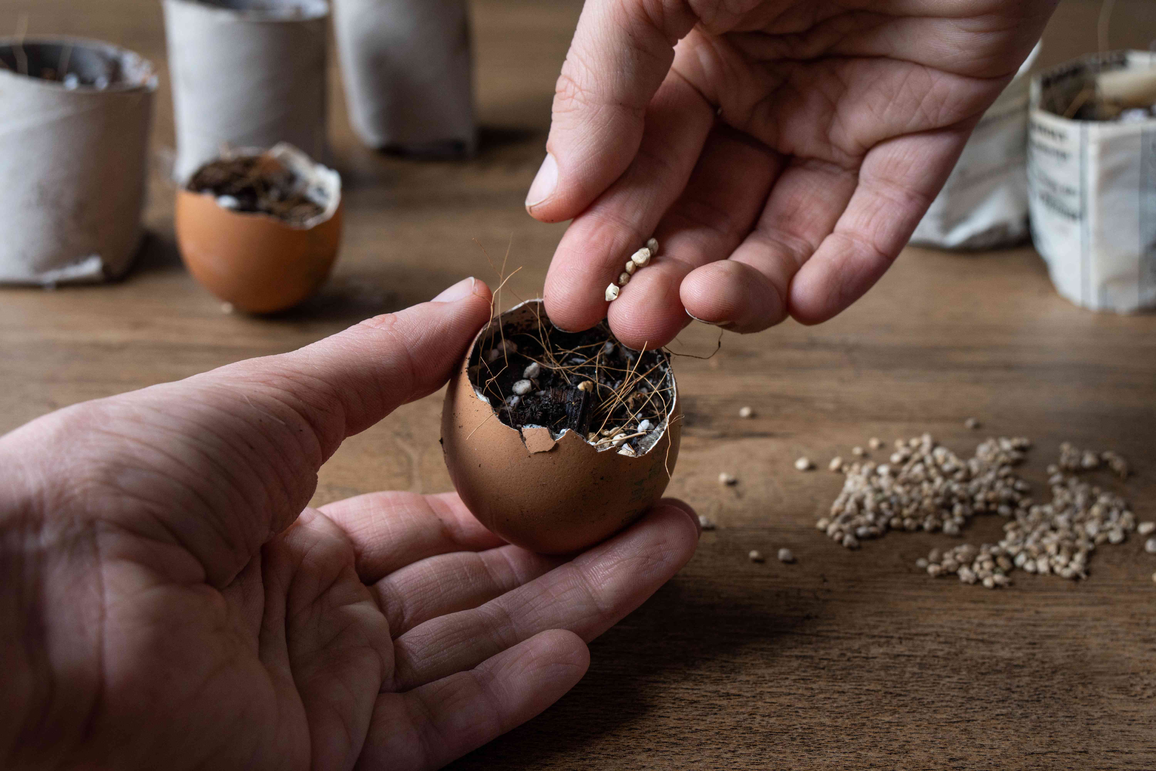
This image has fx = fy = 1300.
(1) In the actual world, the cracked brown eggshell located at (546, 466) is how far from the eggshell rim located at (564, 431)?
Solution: 0.7cm
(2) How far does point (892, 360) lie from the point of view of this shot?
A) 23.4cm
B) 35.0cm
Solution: B)
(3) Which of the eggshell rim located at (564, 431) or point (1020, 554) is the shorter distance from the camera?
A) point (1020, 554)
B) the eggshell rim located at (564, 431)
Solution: B)
